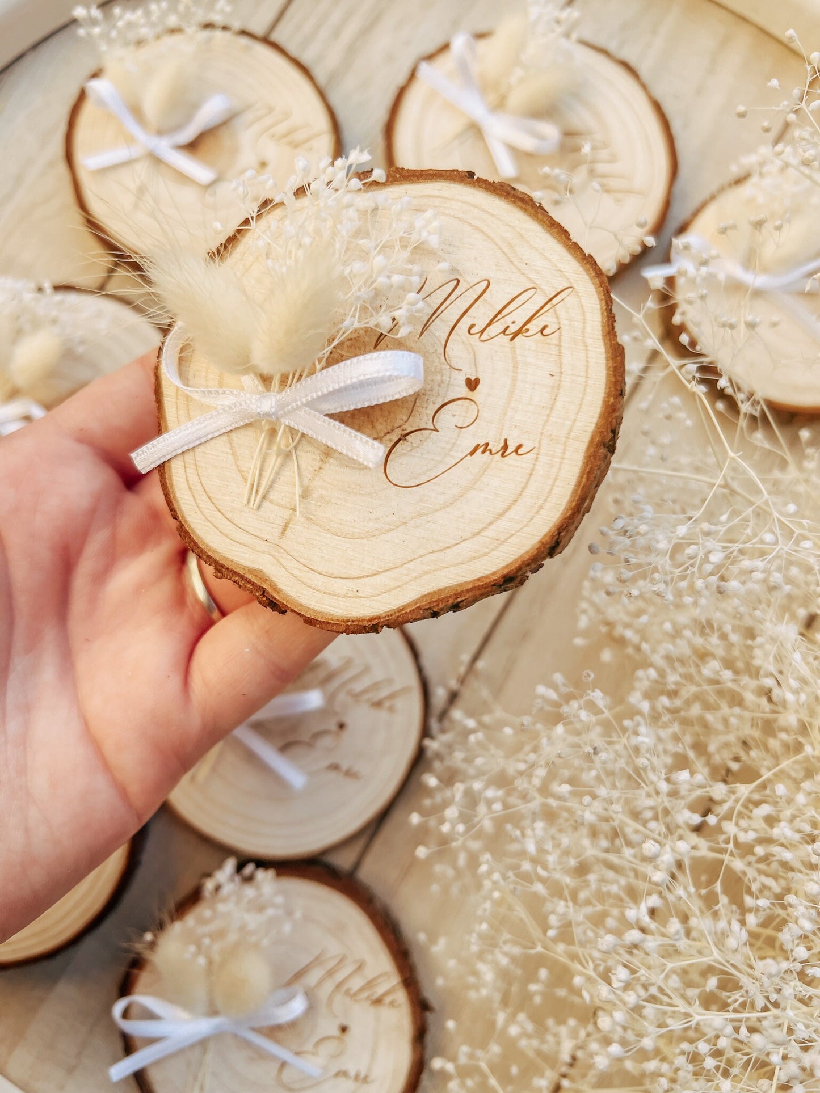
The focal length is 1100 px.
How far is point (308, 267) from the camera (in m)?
0.200
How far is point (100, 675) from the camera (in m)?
0.246
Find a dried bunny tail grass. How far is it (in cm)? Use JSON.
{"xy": [298, 314], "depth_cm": 19.9}
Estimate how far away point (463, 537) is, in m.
0.205
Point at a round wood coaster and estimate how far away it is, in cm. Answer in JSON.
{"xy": [436, 441], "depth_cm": 21.1}
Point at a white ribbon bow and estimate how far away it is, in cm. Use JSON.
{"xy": [291, 404], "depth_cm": 21.2}
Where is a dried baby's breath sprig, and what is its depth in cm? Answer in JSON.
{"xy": [301, 284], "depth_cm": 19.9}
